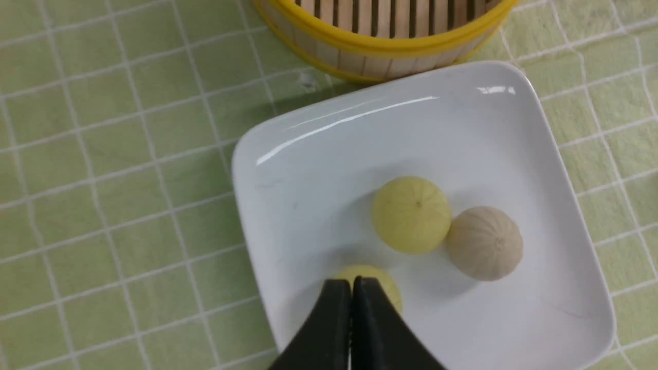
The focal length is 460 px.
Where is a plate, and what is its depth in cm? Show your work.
Pixel: (449, 125)
Endpoints: (259, 288), (575, 199)
Size in pixels = √((575 - 259)² + (288 - 199)²) = 328 px
Physical size ≈ 23.8 cm
Depth = focal length × physical size / size in pixels = 460 × 23.8 / 328 = 33.4 cm
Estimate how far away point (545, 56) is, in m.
0.371
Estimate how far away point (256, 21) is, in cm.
36.5
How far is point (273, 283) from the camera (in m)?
0.335
